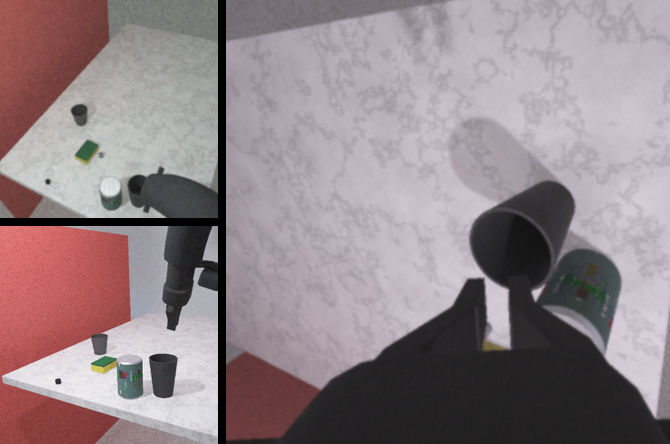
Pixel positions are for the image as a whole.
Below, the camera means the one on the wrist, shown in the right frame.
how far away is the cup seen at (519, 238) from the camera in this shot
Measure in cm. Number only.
33.8

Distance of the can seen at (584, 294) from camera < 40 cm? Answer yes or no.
yes

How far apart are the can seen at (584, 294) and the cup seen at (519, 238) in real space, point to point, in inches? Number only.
3.4

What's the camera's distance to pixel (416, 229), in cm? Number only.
49.6

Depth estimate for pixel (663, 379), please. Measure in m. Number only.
1.257

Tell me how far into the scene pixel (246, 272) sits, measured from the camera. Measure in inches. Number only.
35.2

